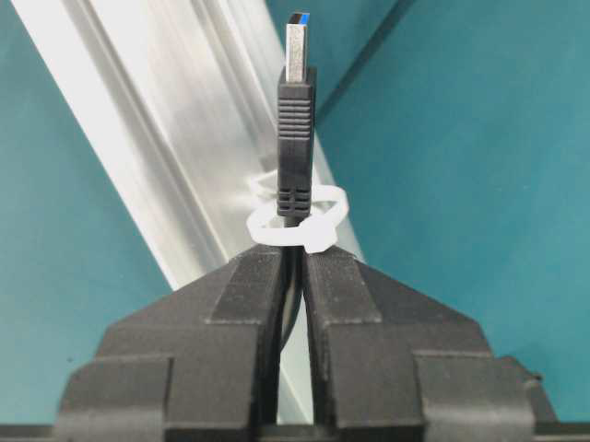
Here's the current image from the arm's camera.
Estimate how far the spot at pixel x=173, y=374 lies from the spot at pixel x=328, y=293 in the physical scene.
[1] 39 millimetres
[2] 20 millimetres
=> [1] 39 millimetres
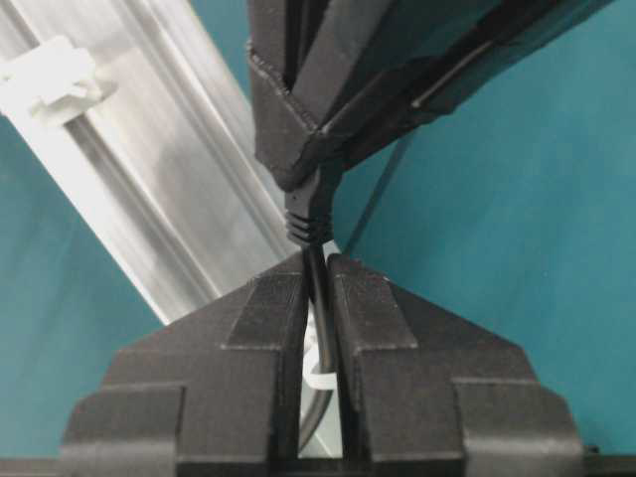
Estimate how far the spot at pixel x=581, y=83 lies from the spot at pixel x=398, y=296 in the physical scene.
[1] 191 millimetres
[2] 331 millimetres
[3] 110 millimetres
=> [1] 191 millimetres
